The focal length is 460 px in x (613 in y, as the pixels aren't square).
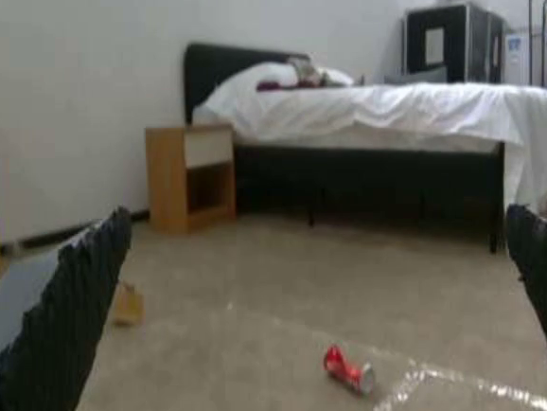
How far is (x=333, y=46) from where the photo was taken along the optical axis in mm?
4422

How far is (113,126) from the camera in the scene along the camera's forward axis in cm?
268.8

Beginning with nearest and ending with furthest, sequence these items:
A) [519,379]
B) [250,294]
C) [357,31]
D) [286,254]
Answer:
[519,379], [250,294], [286,254], [357,31]

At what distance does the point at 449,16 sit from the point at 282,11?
7.886 ft

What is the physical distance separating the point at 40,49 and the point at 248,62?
4.969 feet

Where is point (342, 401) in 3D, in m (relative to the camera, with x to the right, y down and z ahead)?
(0.156, 0.334, 1.032)

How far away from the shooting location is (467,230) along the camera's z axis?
2.314m

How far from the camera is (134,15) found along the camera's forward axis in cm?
279.0

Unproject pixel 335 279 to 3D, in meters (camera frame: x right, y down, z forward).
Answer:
(0.238, 0.214, 1.753)

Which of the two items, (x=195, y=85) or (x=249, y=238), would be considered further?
(x=195, y=85)

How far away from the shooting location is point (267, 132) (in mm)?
2686

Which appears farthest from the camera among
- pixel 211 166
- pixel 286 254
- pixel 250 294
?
pixel 211 166

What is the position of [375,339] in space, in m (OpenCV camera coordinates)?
(0.291, 0.287, 1.300)

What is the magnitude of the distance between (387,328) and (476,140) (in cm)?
93.3

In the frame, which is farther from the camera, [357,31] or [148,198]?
[357,31]

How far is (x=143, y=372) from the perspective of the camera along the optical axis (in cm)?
119.5

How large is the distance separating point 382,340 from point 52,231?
1.864 m

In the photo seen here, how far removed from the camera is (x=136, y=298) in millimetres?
1481

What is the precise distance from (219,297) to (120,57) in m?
1.558

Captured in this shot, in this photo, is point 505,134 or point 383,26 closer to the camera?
point 505,134

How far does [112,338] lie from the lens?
1388mm

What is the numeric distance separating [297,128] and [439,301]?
1253 millimetres

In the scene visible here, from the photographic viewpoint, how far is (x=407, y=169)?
2.199 m
